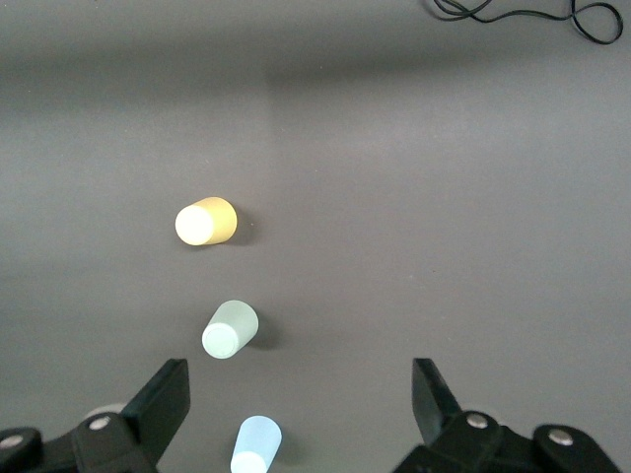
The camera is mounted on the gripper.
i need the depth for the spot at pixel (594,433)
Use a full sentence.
The spot at pixel (594,433) lies at roughly 631 mm from the camera.
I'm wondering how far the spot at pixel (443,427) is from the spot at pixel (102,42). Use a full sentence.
The distance of the spot at pixel (102,42) from the spot at pixel (443,427) is about 714 mm.
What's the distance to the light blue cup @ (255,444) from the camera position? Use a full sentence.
Measured from the camera, the light blue cup @ (255,444) is 607 mm away.
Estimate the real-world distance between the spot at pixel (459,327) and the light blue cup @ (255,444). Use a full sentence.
The distance from the spot at pixel (459,327) to the light blue cup @ (255,444) is 380 mm.
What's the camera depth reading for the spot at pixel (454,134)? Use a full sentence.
The distance from the camera to the spot at pixel (454,134) is 579 mm.
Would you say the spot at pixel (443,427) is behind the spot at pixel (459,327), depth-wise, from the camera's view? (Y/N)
N.
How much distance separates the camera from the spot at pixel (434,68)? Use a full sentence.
The camera sees the spot at pixel (434,68) at a depth of 568 mm.
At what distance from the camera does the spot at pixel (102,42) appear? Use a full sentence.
The distance between the lens and the spot at pixel (102,42) is 596 mm.
